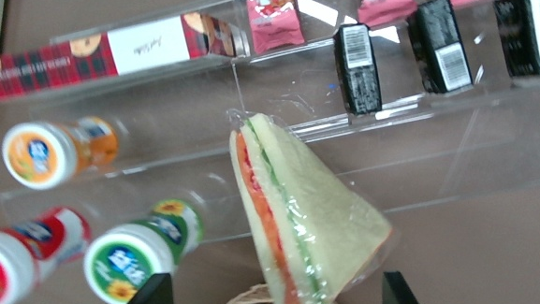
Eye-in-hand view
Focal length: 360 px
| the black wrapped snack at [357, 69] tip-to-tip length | 2.8 inches |
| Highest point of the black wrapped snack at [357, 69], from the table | 5.7 inches |
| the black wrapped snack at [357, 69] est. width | 1.3 inches |
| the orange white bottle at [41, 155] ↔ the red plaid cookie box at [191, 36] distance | 6.3 inches |
